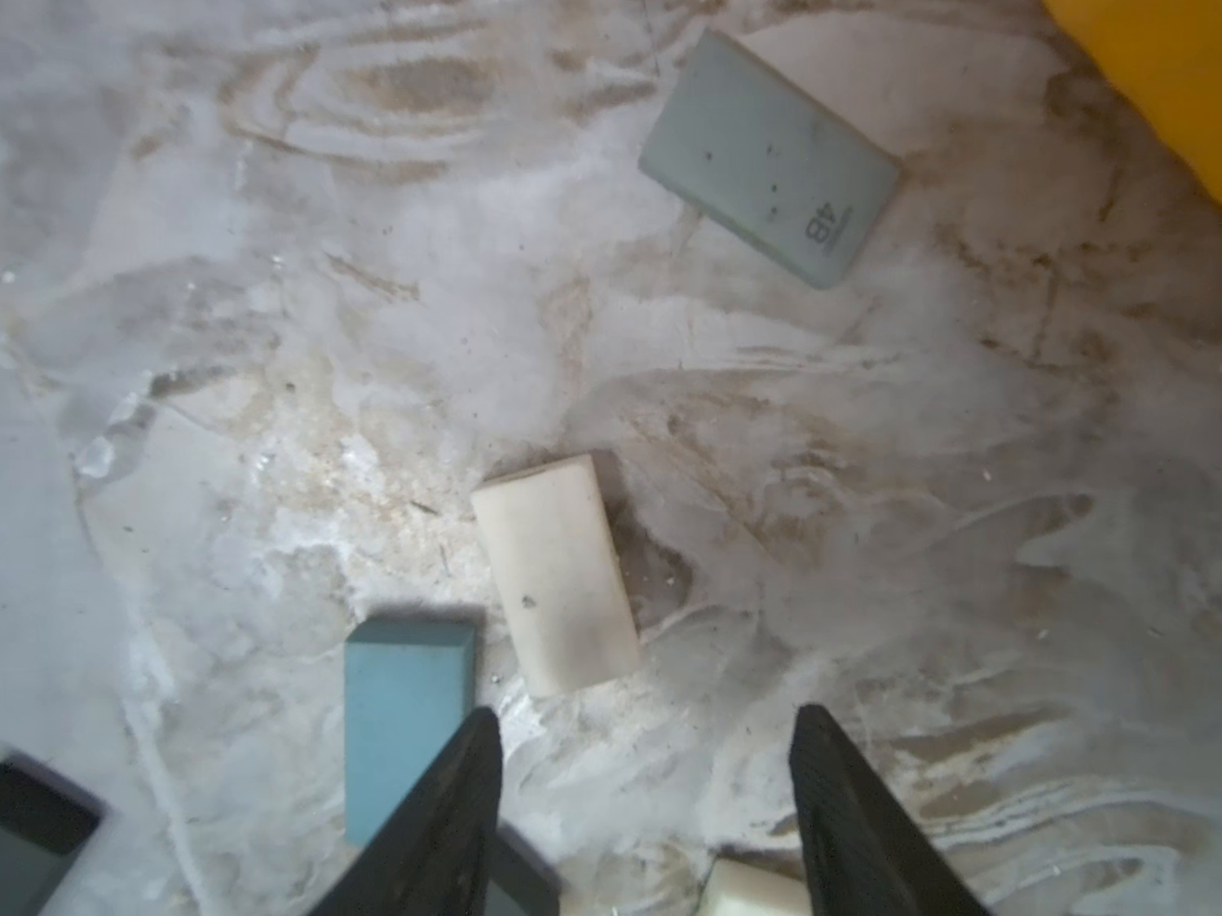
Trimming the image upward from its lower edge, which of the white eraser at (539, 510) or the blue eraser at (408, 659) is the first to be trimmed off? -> the blue eraser
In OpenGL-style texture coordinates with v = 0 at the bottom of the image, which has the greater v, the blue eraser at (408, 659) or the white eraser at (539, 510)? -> the white eraser
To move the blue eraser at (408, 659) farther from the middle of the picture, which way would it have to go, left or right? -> left
